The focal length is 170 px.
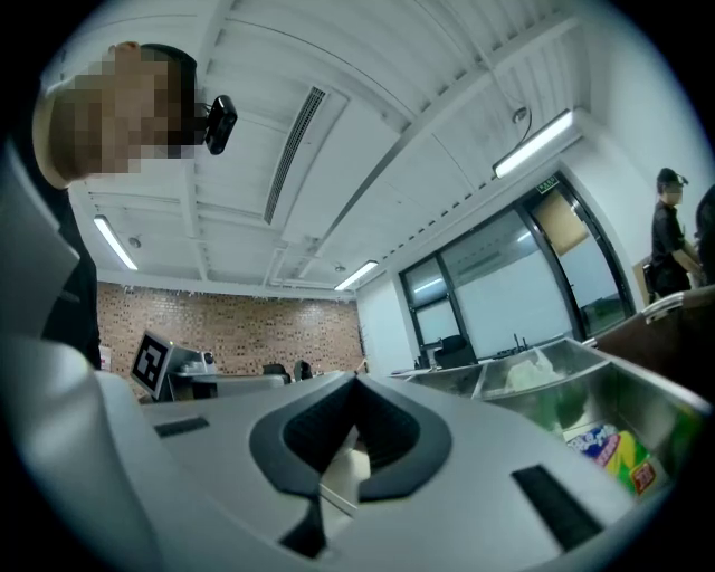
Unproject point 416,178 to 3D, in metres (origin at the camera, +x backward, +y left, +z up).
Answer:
(-1.818, -0.732, 1.316)

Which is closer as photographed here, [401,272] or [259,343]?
[259,343]

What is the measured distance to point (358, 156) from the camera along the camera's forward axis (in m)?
1.185

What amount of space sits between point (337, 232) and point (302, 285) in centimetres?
170.0

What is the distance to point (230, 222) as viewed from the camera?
1.821 meters

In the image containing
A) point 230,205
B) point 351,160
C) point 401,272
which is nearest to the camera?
point 351,160

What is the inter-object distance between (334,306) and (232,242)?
8.286ft

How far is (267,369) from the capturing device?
6.767ft

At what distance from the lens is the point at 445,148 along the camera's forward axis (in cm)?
144.5

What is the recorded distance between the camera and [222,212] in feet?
5.217

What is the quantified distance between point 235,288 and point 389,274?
10.038 ft

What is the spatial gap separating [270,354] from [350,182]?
3074mm

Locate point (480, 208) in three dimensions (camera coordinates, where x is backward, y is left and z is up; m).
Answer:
(-2.097, -1.890, 1.162)

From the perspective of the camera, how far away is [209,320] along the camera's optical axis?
241.1 centimetres

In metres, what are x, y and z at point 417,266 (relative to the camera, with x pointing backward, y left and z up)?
(-3.294, -1.224, 0.367)

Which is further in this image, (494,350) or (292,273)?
(292,273)

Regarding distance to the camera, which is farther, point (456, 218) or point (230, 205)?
point (456, 218)

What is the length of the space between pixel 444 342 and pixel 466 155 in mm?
2257

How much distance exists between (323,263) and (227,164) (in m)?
2.166

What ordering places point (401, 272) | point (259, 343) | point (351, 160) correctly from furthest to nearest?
point (401, 272), point (259, 343), point (351, 160)

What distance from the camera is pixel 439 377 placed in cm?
42.4

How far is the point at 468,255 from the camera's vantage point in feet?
8.276

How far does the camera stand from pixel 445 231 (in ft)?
8.507
